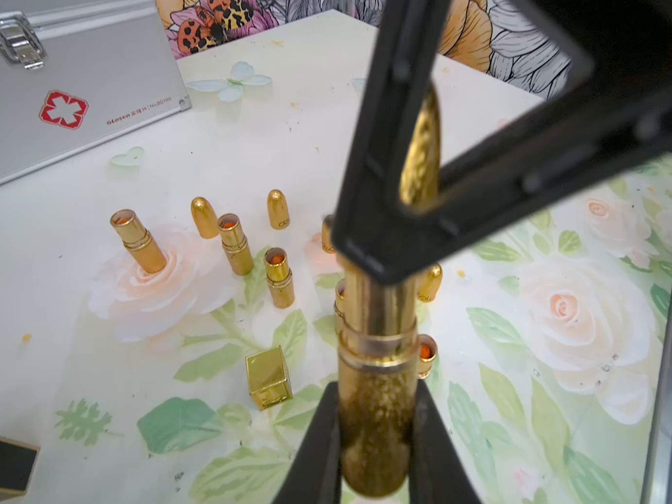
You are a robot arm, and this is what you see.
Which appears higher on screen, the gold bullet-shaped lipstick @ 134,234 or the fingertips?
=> The gold bullet-shaped lipstick @ 134,234.
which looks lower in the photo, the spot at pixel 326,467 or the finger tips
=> The spot at pixel 326,467.
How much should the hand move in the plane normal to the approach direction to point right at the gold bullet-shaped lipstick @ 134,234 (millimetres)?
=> Left: 193 mm / down: 41 mm.
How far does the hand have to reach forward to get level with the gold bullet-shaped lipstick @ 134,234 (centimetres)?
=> 16.2 cm.
